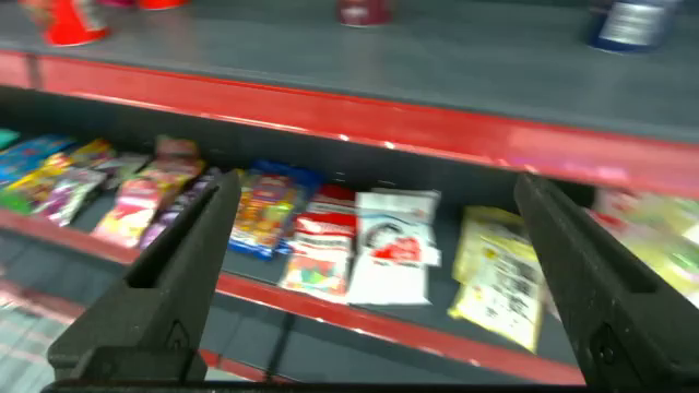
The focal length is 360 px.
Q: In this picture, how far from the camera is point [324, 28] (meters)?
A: 0.453 m.
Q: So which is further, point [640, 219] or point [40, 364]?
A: Point [40, 364].
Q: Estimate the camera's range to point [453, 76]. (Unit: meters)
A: 0.345 m.
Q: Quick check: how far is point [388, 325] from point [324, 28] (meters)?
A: 0.481 m.
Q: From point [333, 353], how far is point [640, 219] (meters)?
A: 0.766 m.
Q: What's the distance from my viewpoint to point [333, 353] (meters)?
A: 0.993 m.
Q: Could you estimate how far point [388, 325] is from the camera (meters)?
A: 0.632 m.
